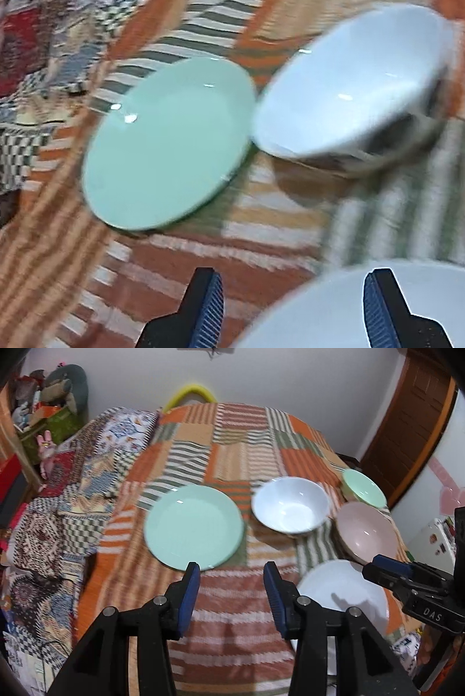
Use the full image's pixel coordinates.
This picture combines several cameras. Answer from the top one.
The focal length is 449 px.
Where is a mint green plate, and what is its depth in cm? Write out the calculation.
Location: (169, 152)
Opposite edges: (95, 216), (246, 71)
Size in pixels = √((246 − 95)² + (216 − 71)²) = 209 px
Real size ≈ 18.4 cm
Distance = focal length × real size ÷ size in pixels = 449 × 18.4 ÷ 209 = 39.5 cm
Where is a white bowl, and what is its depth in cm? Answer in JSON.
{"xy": [351, 90], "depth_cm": 33.0}
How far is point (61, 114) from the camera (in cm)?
56.4
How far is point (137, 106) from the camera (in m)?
0.434
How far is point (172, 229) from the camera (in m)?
0.333
